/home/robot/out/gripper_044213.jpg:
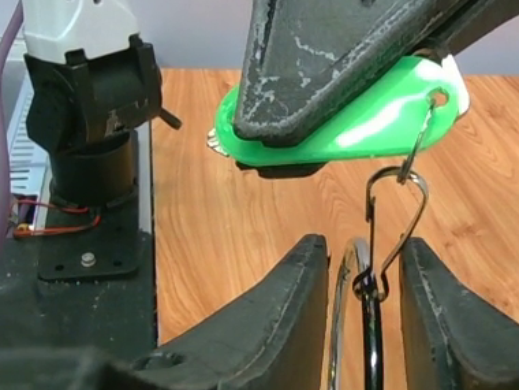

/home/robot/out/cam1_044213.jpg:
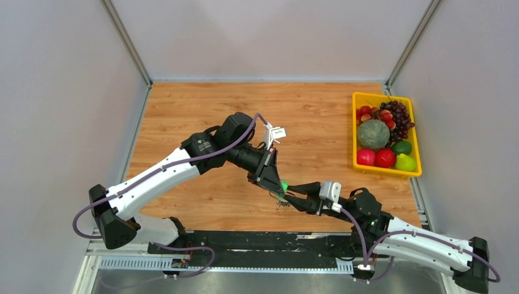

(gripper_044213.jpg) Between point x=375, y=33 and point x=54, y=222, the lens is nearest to point x=375, y=33.
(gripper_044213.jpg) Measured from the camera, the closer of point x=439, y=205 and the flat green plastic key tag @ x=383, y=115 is the flat green plastic key tag @ x=383, y=115.
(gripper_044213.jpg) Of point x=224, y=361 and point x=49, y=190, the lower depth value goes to point x=224, y=361.
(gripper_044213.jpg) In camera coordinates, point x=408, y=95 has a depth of 11.2 centimetres.
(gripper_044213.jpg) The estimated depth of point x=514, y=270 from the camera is 50.3 centimetres.
